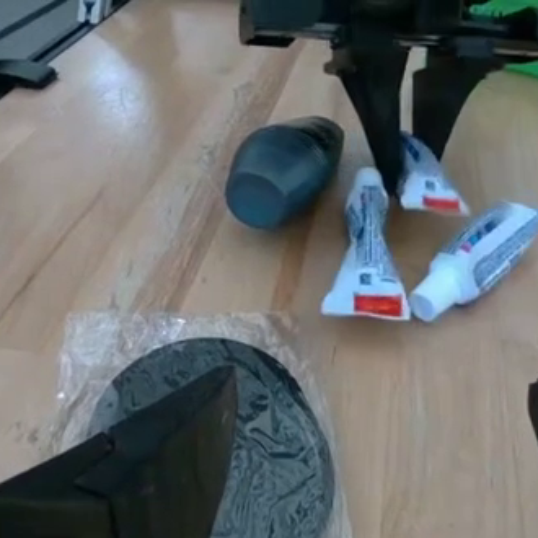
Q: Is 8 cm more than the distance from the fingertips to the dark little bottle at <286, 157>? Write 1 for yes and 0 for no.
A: 0
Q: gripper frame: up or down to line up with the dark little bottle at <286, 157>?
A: up
